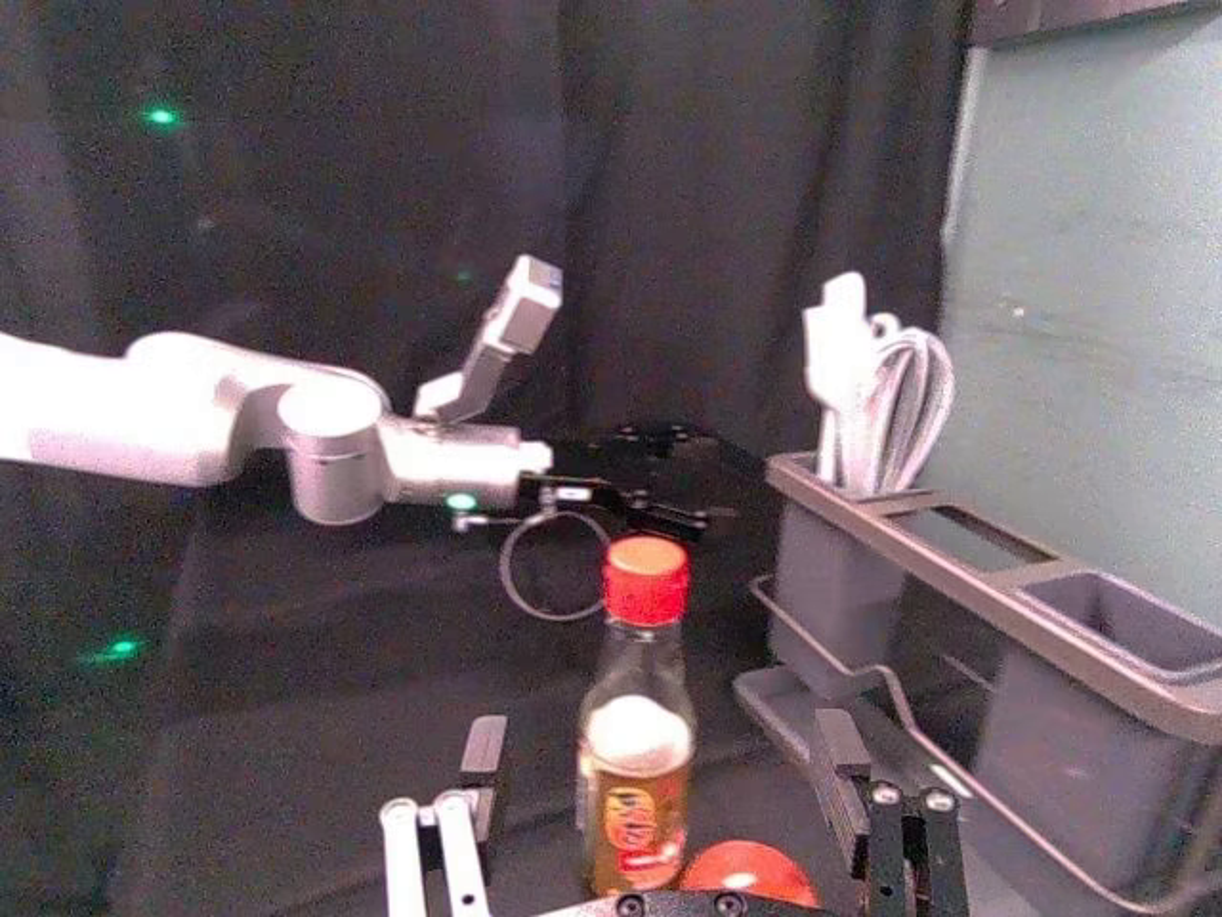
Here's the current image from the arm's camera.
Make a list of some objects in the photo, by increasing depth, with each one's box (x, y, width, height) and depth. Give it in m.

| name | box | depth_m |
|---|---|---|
| gray storage rack | [752, 453, 470, 462] | 0.259 |
| glass bottle with red cap | [577, 537, 118, 359] | 0.284 |
| red ball | [680, 841, 141, 66] | 0.310 |

